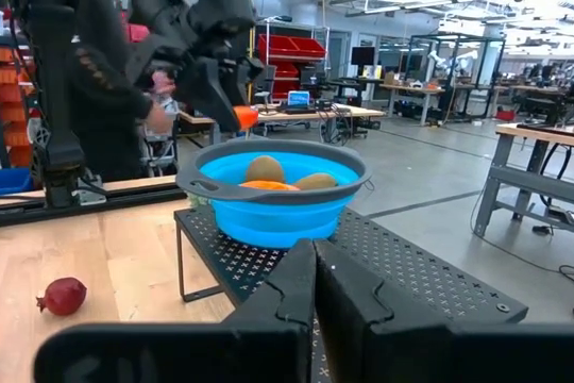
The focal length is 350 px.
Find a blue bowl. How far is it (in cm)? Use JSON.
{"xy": [267, 218], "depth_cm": 32.4}
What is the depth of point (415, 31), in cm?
586.1
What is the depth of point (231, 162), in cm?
44.2
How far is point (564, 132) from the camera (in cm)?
213.1
